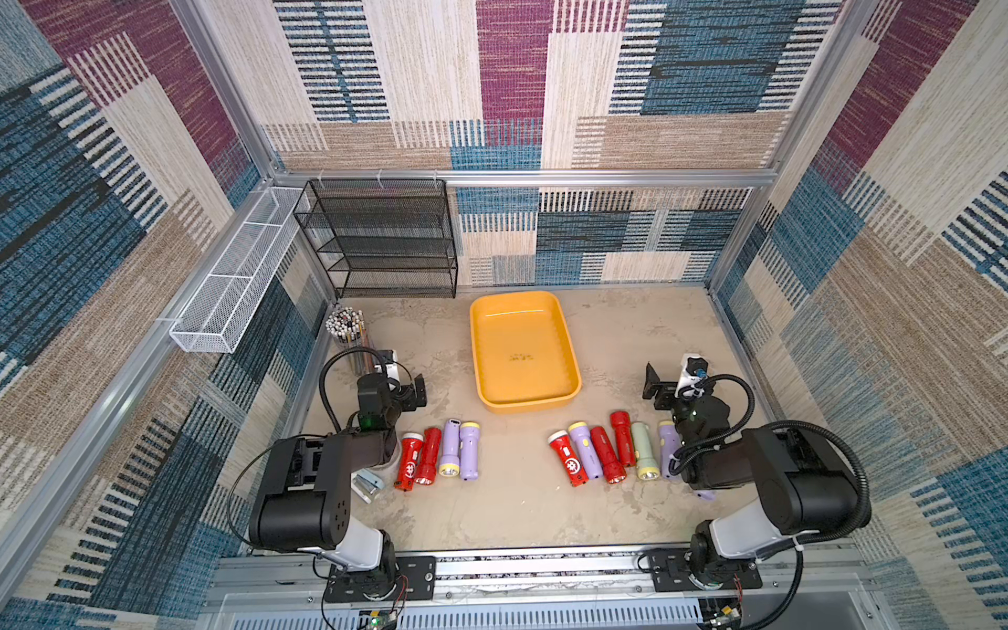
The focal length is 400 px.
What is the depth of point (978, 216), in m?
0.553
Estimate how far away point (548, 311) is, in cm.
112.4
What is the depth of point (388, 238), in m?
1.119
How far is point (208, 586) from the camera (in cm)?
75.0
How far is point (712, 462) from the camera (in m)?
0.667
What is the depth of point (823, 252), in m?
0.827
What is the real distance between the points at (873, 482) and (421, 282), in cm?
115.3
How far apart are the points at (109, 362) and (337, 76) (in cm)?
63.4
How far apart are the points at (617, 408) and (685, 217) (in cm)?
55.0
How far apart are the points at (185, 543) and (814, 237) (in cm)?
135.8
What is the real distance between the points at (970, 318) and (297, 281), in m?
1.335
